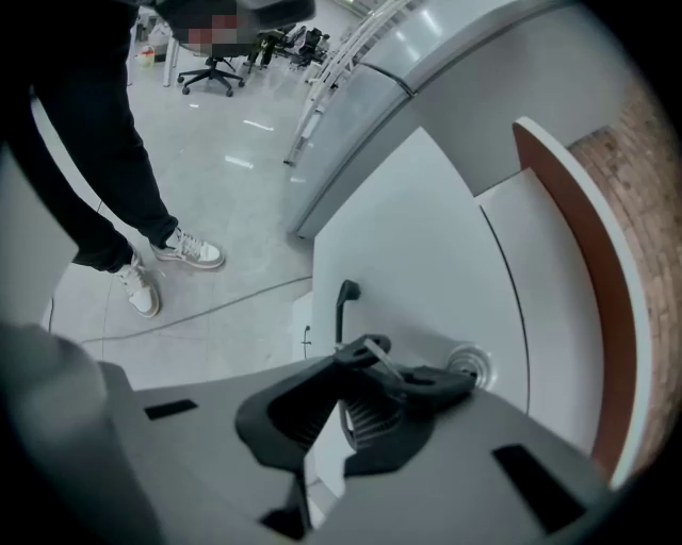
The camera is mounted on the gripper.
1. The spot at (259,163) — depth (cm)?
About 73.9 centimeters.
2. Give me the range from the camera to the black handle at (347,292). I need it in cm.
About 11.5 centimeters.
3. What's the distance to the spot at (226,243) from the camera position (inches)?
About 21.0 inches.
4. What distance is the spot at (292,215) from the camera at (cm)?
About 60.0 centimeters.
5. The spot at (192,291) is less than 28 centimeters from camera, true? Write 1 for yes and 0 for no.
0
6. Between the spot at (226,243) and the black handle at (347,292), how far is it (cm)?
About 62.6 centimeters.
